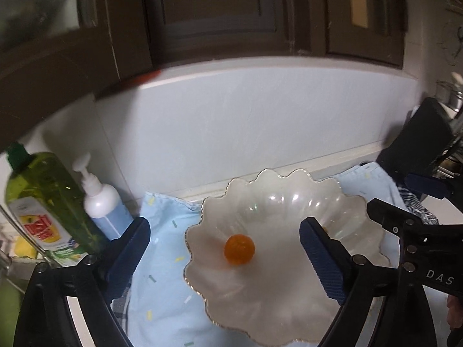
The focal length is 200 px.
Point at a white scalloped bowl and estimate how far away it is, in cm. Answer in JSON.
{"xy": [279, 318], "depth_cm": 18.8}
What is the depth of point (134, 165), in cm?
29.0
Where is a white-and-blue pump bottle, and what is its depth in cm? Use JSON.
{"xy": [105, 203], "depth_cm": 23.9}
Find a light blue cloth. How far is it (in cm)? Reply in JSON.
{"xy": [162, 300], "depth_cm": 23.1}
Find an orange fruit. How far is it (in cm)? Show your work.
Pixel: (239, 249)
Endpoints: (223, 250), (255, 250)
Apparent size = 255 - 223 = 32 px
Real size ≈ 4.5 cm
Distance from the camera = focal length * real size / apparent size = 200 * 4.5 / 32 = 28.1 cm
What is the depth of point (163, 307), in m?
0.22
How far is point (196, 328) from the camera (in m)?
0.20
